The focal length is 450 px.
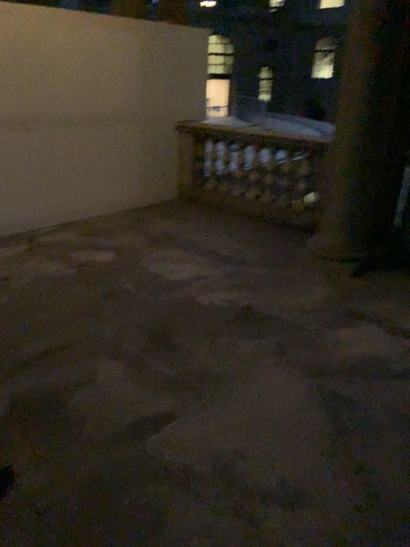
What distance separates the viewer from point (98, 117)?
16.1 feet

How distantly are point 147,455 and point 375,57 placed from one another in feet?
10.6

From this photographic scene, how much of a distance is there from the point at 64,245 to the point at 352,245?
2732mm

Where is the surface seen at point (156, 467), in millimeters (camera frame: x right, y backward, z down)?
(-207, -1938, 857)

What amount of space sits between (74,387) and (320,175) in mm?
2689

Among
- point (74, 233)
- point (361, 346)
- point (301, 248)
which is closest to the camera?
point (361, 346)

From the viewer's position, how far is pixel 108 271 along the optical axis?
12.7 ft

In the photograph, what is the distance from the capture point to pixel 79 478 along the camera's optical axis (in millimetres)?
1868

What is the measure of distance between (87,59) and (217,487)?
434 centimetres

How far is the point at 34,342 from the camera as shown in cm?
281

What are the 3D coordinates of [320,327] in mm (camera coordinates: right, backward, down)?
(801, -3121, 409)

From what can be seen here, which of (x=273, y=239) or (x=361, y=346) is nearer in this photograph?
(x=361, y=346)

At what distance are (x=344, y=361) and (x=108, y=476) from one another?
1532 millimetres

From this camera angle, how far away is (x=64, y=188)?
4.90 meters

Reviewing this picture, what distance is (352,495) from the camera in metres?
1.83

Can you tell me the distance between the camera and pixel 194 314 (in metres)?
3.22

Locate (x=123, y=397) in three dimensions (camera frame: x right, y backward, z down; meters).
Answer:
(-0.42, -2.36, 0.68)

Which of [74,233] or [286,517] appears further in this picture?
[74,233]

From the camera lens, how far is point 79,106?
15.6ft

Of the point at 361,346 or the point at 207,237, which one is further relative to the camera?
the point at 207,237

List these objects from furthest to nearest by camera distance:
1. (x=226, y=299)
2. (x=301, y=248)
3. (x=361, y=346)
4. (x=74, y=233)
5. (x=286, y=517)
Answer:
(x=74, y=233) > (x=301, y=248) > (x=226, y=299) > (x=361, y=346) > (x=286, y=517)

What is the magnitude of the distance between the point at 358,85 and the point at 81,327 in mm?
2792

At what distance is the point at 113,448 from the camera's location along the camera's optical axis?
2031mm
